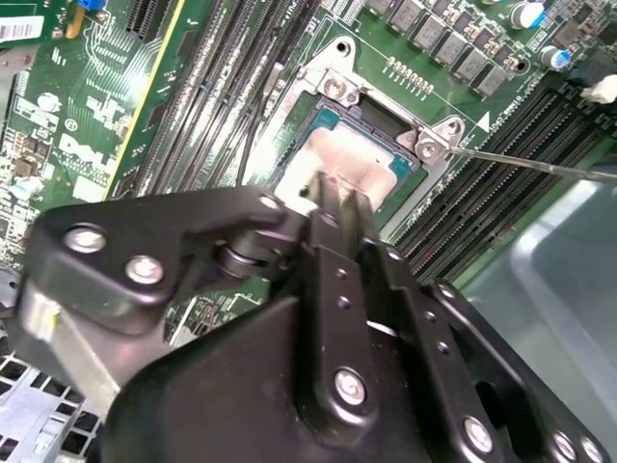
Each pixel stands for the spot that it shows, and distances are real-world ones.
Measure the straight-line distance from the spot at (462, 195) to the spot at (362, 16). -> 87 mm
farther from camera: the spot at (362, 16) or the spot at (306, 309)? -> The spot at (362, 16)
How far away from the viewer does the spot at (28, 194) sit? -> 175 mm
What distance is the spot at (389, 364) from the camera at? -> 85 mm
